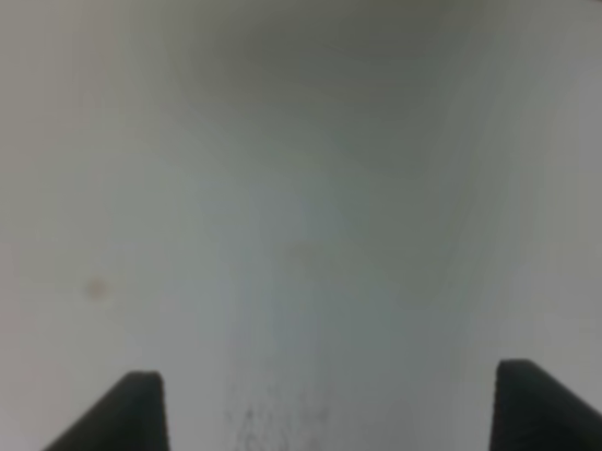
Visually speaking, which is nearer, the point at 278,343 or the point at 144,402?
the point at 144,402

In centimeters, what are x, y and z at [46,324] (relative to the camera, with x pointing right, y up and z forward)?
(-10.0, -3.9, 26.3)

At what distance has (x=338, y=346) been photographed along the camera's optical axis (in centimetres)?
30.0

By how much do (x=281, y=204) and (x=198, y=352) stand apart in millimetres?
72

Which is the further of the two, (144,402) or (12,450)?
(12,450)

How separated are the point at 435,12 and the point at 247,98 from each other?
9.9 cm

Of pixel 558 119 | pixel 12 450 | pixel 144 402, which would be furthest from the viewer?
pixel 558 119

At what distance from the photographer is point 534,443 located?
4.05 inches

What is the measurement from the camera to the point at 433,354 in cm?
31.4

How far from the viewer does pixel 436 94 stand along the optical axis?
31.0 centimetres

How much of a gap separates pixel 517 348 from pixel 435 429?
57 mm

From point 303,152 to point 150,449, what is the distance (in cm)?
19.6

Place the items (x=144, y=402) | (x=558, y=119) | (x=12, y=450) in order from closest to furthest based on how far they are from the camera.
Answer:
1. (x=144, y=402)
2. (x=12, y=450)
3. (x=558, y=119)

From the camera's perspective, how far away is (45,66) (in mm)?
260

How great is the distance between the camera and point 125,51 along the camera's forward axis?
26.8 cm

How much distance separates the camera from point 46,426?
26.5cm

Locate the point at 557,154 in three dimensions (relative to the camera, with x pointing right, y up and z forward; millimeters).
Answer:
(127, 35, 331)

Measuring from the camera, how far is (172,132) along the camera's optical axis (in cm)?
27.4

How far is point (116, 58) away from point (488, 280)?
196 mm

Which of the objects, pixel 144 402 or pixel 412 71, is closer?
pixel 144 402

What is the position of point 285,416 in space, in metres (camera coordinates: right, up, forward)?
(-0.007, -0.084, 0.294)

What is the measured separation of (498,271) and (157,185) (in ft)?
0.547

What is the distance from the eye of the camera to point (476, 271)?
32.0 centimetres
